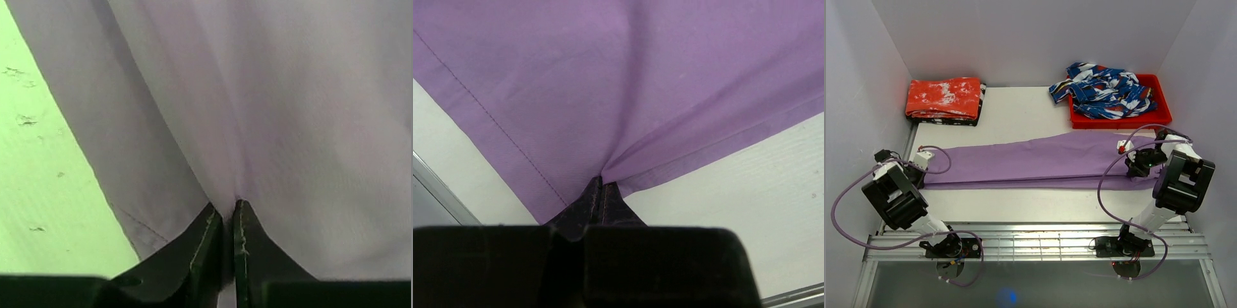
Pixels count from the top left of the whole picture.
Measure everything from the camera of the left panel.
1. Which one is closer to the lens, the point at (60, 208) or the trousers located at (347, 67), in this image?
The trousers located at (347, 67)
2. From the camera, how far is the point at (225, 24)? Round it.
Roughly 15 centimetres
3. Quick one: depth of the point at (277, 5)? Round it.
Roughly 15 centimetres
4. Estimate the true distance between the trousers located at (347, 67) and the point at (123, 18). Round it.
Roughly 9 centimetres
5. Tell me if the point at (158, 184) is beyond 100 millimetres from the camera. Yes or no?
Yes
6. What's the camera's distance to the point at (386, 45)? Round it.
Roughly 14 centimetres
